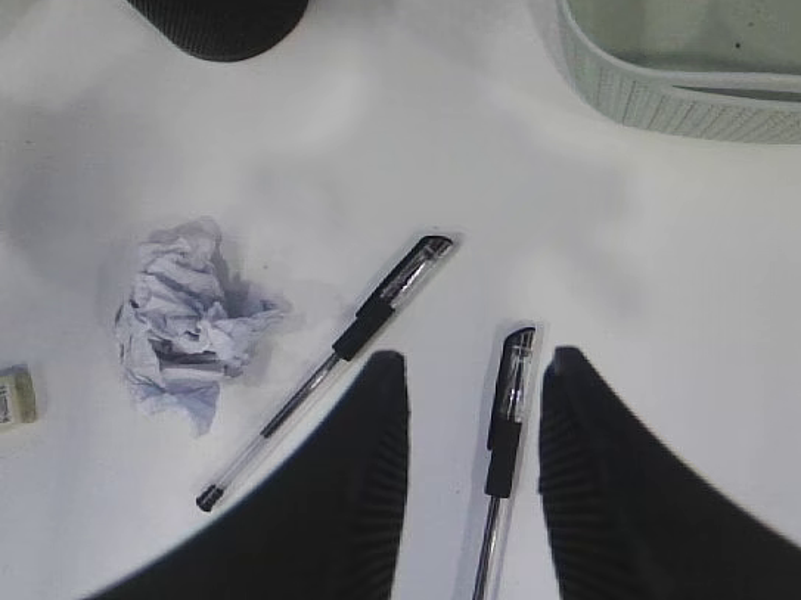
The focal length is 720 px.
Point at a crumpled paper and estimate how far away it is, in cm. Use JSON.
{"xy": [185, 313], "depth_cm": 29.0}
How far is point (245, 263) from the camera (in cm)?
32.7
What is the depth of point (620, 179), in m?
0.320
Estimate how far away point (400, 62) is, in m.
0.341
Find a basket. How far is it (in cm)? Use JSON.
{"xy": [738, 99], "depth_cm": 24.4}
